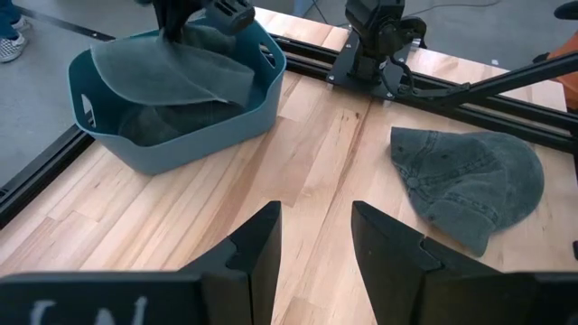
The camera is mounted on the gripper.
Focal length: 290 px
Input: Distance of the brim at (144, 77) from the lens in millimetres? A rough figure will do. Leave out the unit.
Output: 369
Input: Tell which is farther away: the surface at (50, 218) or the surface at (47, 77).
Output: surface at (47, 77)
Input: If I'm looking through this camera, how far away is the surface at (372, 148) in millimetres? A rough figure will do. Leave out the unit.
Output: 470
